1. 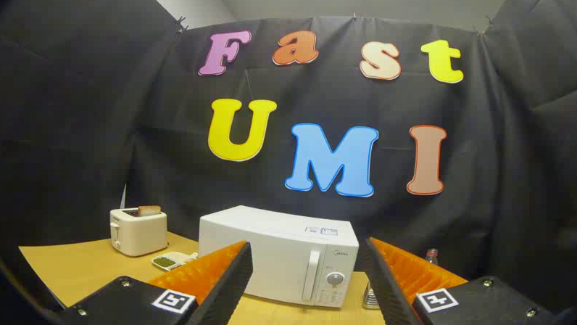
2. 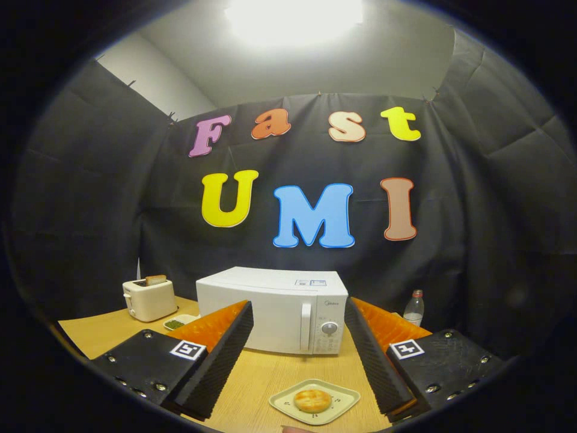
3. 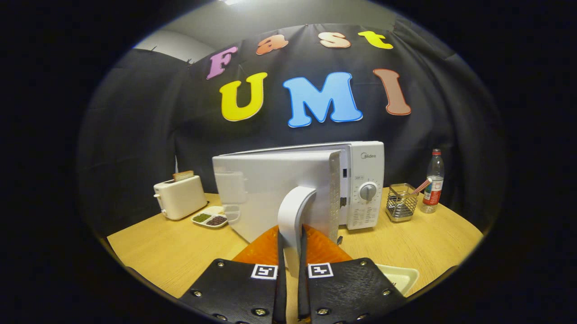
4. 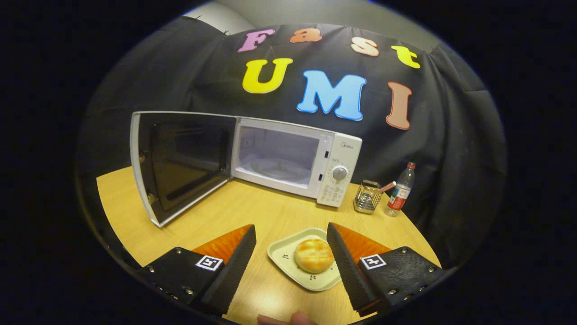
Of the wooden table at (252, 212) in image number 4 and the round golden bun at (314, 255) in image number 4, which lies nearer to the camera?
The round golden bun
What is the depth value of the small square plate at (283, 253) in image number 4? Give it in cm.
About 23.4 centimeters
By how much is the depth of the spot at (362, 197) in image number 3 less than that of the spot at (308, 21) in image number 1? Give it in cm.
75.1 centimeters
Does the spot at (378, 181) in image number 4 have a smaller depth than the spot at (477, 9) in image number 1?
Yes
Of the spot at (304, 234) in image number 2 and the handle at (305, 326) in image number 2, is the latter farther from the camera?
No
